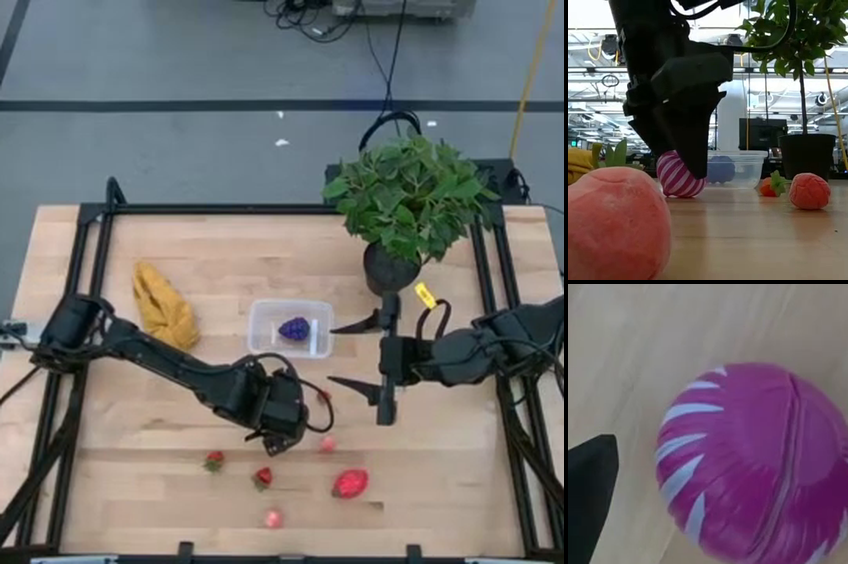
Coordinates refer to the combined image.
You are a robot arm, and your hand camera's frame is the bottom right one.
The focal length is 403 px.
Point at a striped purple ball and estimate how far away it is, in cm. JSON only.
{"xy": [759, 470], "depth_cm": 9.3}
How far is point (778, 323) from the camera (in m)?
0.132
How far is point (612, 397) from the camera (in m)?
0.138
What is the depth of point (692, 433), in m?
0.100
